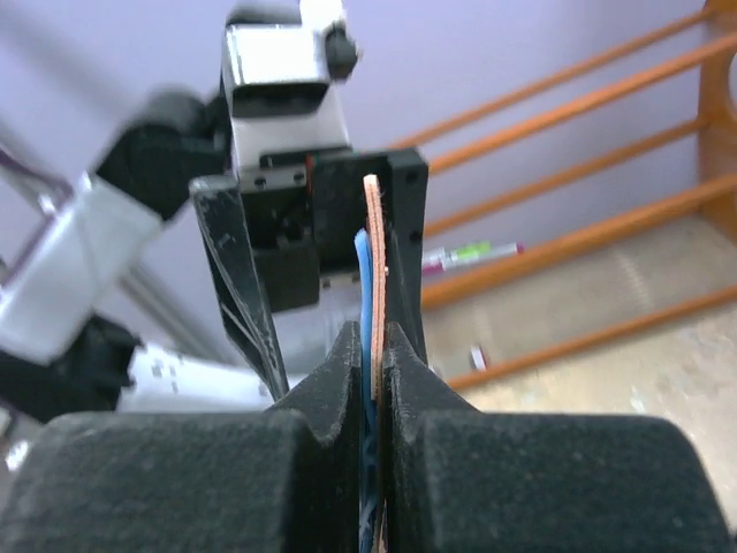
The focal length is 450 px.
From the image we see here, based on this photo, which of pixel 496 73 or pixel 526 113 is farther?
pixel 496 73

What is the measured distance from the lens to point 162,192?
0.29m

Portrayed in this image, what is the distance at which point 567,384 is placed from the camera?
0.57m

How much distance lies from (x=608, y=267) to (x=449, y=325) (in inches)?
9.83

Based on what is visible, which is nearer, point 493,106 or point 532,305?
point 493,106

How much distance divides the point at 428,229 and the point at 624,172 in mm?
282

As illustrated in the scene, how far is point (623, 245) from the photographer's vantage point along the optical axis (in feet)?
2.23

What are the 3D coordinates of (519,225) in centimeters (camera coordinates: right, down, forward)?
(20.5, -8.2, 64.3)

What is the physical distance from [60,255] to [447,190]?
0.48m

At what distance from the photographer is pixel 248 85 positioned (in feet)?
0.60

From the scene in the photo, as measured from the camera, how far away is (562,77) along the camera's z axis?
0.53 metres

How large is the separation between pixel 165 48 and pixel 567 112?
461 mm

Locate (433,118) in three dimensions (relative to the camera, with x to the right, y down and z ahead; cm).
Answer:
(7.9, -22.5, 61.7)

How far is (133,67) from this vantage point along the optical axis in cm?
53.2

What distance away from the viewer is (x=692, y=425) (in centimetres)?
47.8

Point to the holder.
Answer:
(371, 247)

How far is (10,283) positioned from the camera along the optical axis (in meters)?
0.33

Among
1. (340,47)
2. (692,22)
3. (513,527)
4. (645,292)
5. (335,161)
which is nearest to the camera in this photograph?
(513,527)
